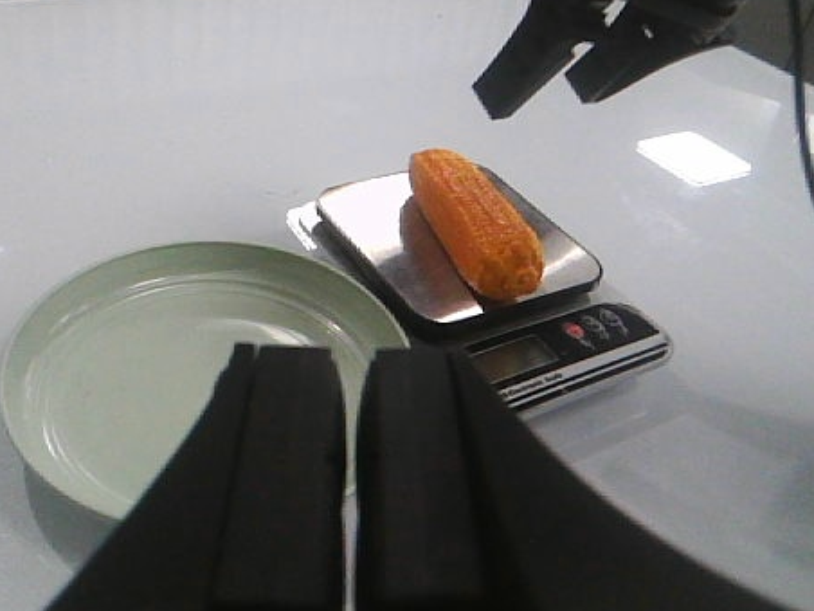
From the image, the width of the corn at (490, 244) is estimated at 1.8 in.
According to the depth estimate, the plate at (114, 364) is 17.6 in from the camera.
